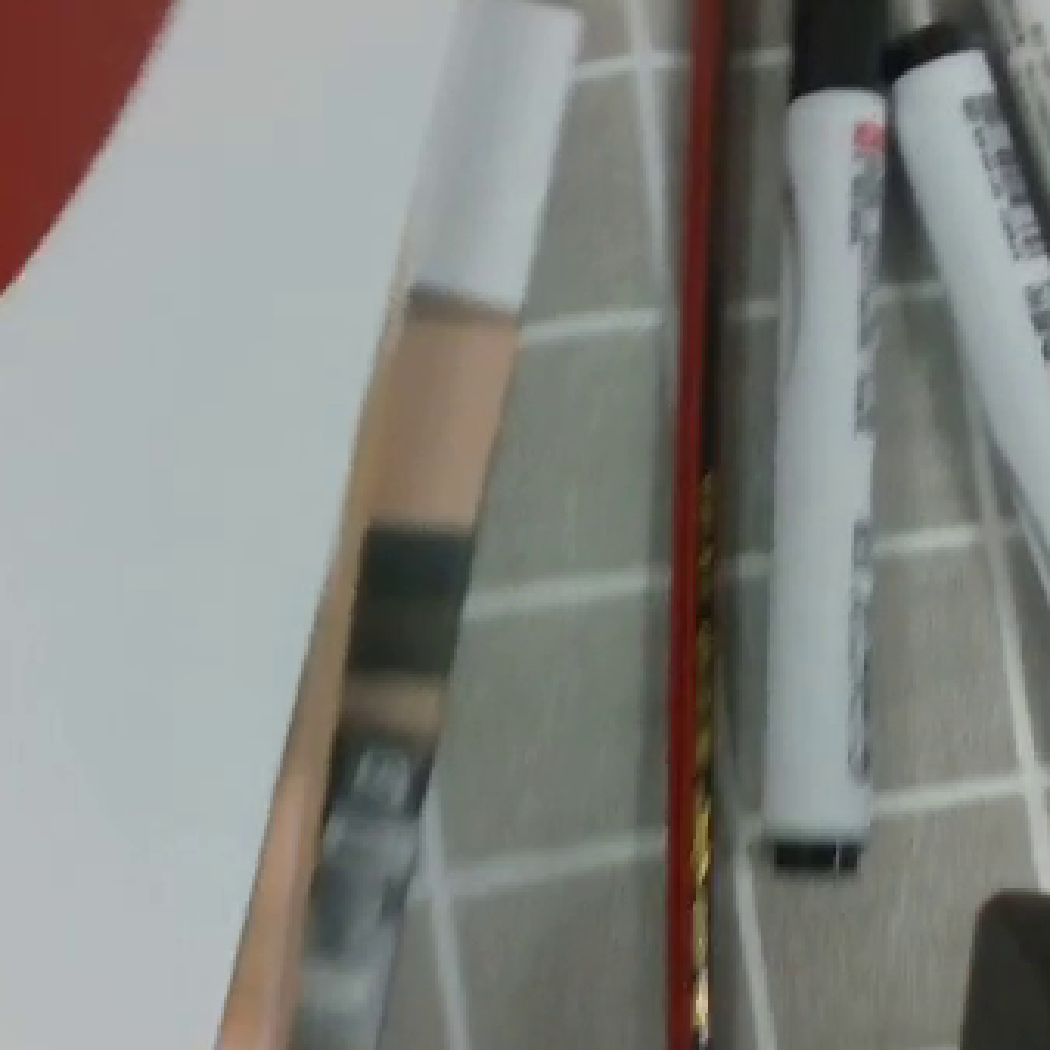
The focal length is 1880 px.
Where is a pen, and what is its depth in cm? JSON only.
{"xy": [827, 442], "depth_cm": 28.7}
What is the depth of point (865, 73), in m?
0.288
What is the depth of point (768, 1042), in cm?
28.3
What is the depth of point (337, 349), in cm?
26.5
